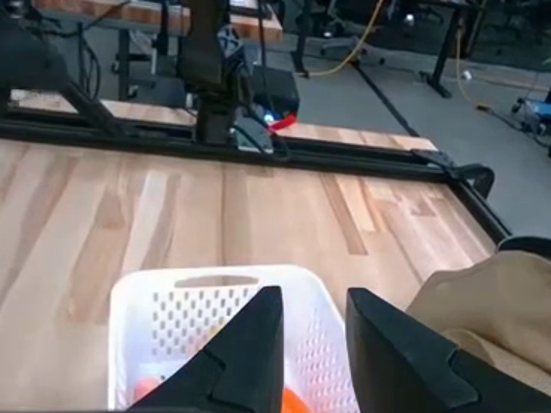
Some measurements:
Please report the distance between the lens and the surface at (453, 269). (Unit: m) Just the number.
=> 0.558
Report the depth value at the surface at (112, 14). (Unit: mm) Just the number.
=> 1565
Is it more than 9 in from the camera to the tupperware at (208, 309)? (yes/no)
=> Yes
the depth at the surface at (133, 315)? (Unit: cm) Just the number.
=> 33.8
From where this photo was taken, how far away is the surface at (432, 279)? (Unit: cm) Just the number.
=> 46.9
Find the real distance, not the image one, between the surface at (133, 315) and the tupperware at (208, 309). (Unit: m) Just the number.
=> 0.053
